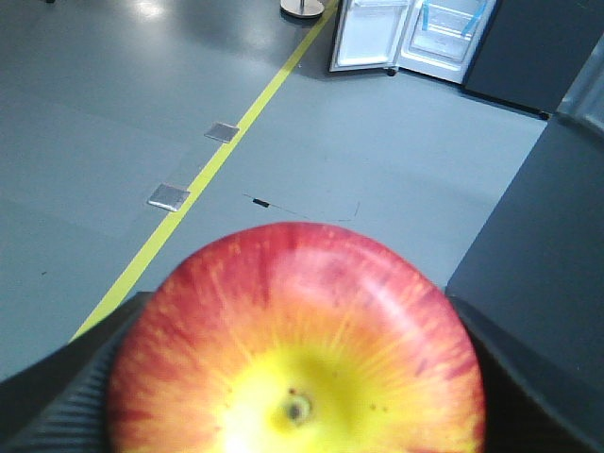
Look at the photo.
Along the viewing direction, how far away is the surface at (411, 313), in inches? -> The depth is 4 inches.
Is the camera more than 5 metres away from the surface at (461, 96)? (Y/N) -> N
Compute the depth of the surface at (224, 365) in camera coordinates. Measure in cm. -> The depth is 9 centimetres.
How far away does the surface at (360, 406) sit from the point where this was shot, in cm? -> Roughly 9 centimetres from the viewpoint.
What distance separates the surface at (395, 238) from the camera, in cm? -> Roughly 171 centimetres.
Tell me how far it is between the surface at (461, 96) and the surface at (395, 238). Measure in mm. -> Around 1123 millimetres, point to point.
